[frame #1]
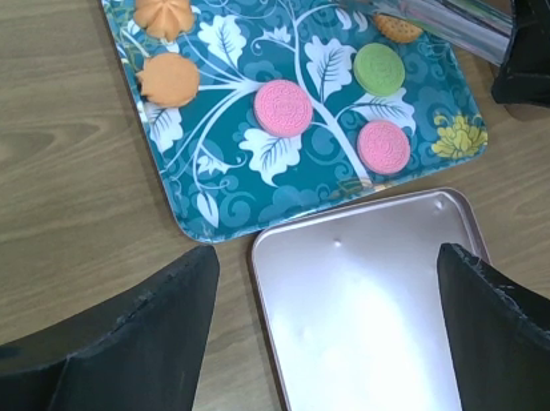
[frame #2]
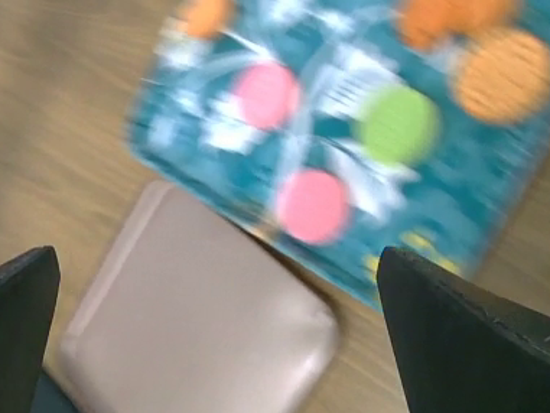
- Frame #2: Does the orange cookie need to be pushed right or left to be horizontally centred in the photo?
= left
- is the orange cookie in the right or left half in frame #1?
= left
